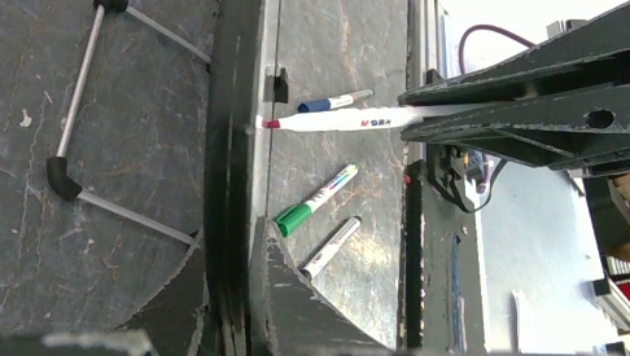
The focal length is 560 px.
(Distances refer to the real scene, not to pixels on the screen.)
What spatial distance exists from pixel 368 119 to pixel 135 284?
0.161m

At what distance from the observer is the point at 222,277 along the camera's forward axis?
10.1cm

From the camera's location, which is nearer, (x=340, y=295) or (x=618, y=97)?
(x=618, y=97)

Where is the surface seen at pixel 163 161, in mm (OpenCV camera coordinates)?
(-99, -11, 357)

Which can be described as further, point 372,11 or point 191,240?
point 372,11

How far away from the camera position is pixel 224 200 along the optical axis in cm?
9.6

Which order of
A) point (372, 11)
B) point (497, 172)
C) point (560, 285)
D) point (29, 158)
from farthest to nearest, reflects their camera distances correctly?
point (560, 285)
point (497, 172)
point (372, 11)
point (29, 158)

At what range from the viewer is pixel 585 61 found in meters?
0.238

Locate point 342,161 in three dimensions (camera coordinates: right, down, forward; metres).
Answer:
(0.024, -0.016, 0.530)

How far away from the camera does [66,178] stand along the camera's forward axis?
11.53 inches

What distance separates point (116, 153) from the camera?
0.329 meters

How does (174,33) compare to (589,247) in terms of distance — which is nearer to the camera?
(174,33)

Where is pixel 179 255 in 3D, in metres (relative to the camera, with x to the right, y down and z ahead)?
(-0.084, 0.048, 0.340)

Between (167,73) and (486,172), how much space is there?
0.493 metres

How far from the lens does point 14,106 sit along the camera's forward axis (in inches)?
11.22

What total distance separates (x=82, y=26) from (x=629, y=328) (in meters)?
1.082

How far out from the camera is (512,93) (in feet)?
0.838

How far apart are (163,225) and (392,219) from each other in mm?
281

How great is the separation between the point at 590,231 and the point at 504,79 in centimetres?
100.7

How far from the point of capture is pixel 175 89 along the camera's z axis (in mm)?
387

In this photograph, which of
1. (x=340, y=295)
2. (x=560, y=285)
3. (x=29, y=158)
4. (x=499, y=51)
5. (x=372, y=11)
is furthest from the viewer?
(x=499, y=51)

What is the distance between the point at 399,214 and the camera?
1.909 ft

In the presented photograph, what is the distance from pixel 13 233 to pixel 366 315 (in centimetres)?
29.6
